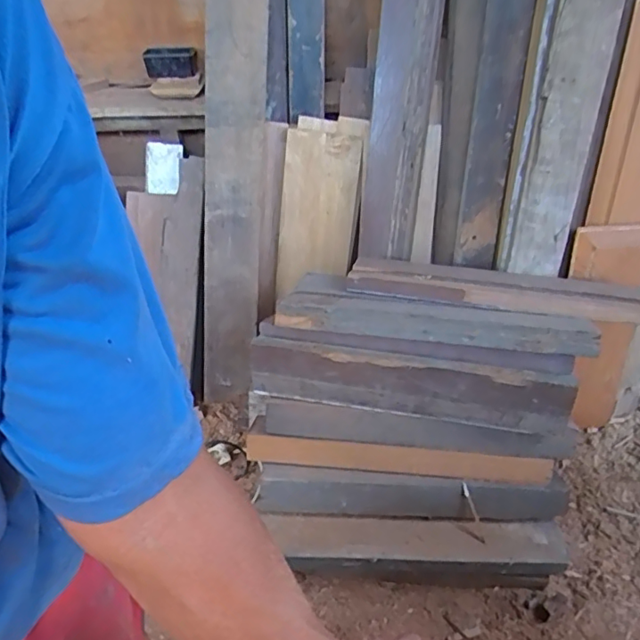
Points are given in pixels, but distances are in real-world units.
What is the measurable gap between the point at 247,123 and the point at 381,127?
31.3 cm

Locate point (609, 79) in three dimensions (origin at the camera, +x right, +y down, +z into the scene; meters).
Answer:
(0.464, -0.386, 0.861)

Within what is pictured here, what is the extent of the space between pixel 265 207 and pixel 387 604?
97.0cm

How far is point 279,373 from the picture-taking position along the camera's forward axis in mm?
1157

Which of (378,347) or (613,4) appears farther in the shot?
(378,347)

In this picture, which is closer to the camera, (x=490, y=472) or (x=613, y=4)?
(x=613, y=4)

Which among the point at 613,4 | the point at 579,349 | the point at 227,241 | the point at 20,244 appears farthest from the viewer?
the point at 227,241

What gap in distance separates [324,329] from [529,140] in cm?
57.5

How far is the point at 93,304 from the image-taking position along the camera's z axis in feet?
0.789

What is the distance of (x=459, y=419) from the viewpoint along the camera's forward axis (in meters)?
1.139

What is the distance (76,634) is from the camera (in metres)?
0.553

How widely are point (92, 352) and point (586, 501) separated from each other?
4.707 feet

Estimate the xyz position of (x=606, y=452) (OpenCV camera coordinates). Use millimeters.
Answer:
(800, 369, 1496)

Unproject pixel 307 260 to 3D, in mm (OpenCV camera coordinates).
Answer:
(-35, -159, 1436)

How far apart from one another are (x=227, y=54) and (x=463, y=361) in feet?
2.779

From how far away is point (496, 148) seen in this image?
1.177 metres

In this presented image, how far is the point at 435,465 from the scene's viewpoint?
118.7cm

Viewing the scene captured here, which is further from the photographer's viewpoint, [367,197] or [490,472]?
[367,197]

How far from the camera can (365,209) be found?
4.442 feet

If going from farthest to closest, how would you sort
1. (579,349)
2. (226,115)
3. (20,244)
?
(226,115) > (579,349) > (20,244)

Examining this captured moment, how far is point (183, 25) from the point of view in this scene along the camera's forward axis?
1348mm

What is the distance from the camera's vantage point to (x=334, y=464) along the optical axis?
1.206m
